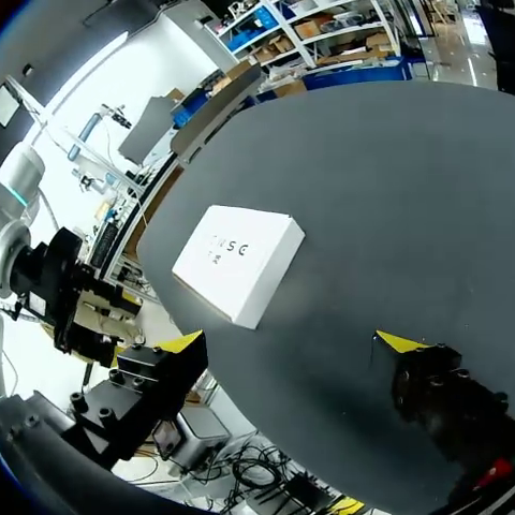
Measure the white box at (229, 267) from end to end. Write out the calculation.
Actual size ≈ 13.3 cm
Edge pixels: (210, 304), (260, 212)
Apparent size = √((260 - 210)² + (304 - 212)²) = 105 px
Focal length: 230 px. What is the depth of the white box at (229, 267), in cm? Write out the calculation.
Distance = focal length · actual size / apparent size = 230 · 13.3 / 105 = 29.1 cm
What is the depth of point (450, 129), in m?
0.242
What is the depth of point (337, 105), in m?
0.424
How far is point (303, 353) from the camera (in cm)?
21.7
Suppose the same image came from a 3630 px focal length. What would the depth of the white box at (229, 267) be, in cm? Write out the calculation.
Distance = focal length · actual size / apparent size = 3630 · 13.3 / 105 = 459.8 cm
